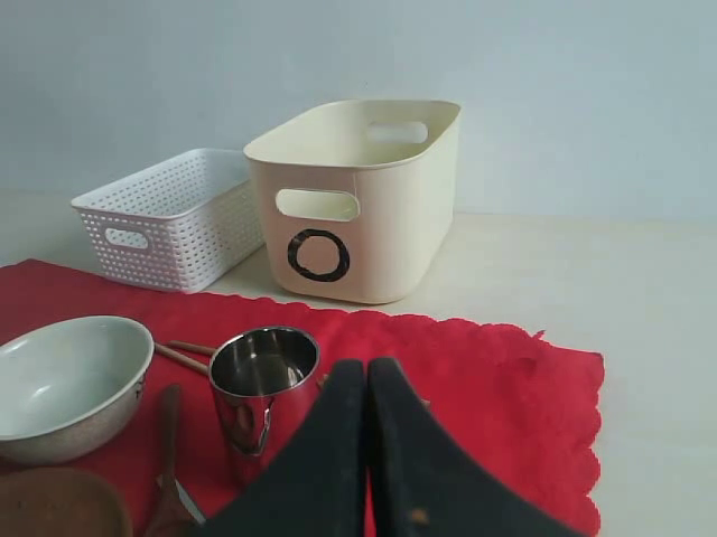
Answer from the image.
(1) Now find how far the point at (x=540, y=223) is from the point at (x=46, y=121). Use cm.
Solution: 77.9 centimetres
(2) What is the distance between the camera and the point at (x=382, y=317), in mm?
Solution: 512 millimetres
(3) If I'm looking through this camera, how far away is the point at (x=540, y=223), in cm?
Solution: 68.4 centimetres
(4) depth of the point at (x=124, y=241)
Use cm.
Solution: 59.1 centimetres
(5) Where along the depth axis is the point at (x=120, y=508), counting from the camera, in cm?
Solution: 31.9 centimetres
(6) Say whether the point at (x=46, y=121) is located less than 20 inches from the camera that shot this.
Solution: no
